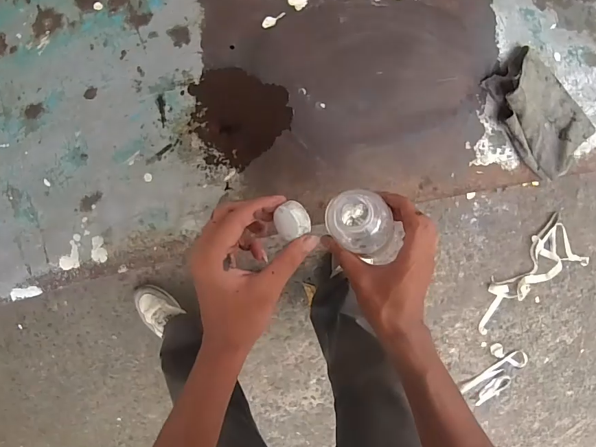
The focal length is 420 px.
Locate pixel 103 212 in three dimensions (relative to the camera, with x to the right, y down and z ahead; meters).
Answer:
(-0.249, -0.020, 0.503)

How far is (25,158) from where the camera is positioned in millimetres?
468

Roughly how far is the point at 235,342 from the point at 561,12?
0.66m

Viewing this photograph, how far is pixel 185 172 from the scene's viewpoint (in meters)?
0.51

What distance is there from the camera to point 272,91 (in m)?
0.50

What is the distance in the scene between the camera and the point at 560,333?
133.4 centimetres

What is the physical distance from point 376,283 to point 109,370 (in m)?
1.06

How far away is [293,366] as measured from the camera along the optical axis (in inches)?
47.14

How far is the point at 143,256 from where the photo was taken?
525mm

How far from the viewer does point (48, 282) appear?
51.6 cm

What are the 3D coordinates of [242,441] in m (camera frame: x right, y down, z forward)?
(-0.095, 0.362, 0.636)

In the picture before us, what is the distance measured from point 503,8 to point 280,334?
0.98 metres

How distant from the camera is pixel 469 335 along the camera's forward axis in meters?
1.28

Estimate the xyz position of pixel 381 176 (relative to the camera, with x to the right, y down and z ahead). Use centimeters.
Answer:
(10.9, -6.3, 54.5)

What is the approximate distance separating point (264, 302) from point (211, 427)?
0.12m

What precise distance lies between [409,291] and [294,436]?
1.09 m

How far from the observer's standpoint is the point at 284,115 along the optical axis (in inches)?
20.21
